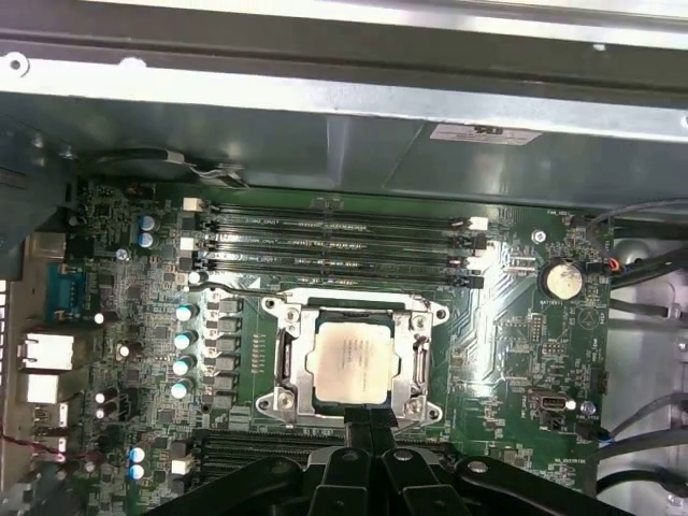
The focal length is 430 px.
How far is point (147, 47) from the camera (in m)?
0.085
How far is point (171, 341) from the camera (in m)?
0.235
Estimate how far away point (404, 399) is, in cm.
23.0
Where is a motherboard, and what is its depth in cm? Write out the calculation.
Pixel: (249, 312)
Endpoints: (84, 345), (603, 370)
Size in pixels = sqrt((603 - 84)^2 + (370 - 345)^2) = 520 px
Physical size: about 28.3 cm
Depth = focal length * physical size / size in pixels = 430 * 28.3 / 520 = 23.4 cm
